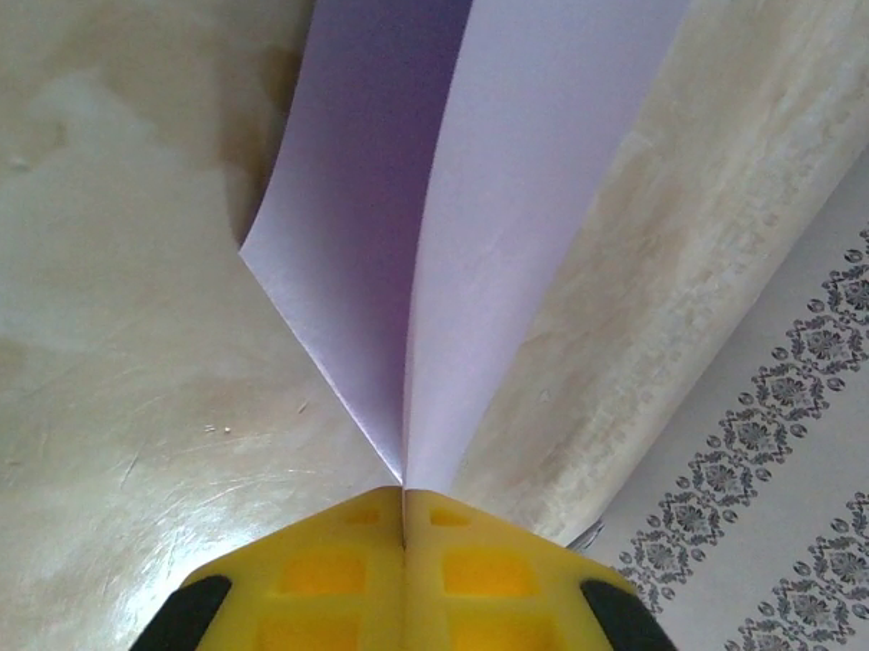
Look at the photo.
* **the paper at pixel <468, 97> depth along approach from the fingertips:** 27 mm
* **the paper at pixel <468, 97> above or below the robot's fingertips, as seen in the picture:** above
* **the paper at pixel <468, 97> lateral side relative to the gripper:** right
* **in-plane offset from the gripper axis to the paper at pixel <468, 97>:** 10 mm to the right / 63 mm up
